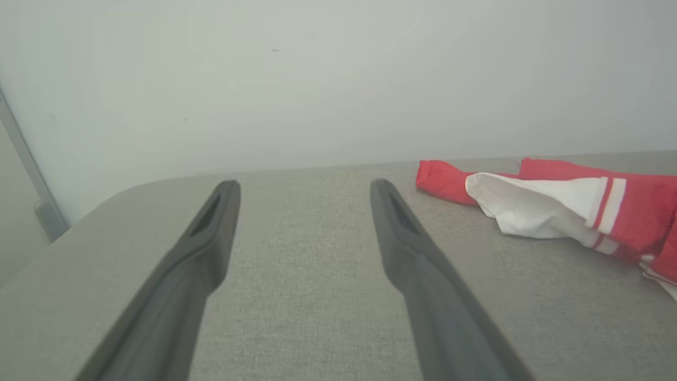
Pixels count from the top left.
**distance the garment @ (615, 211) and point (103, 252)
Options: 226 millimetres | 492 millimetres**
492 millimetres

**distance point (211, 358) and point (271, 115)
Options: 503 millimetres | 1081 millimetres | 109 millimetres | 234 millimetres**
503 millimetres

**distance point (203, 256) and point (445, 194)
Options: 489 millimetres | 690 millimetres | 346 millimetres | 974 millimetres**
346 millimetres

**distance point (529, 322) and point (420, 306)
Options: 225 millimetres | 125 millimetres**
225 millimetres

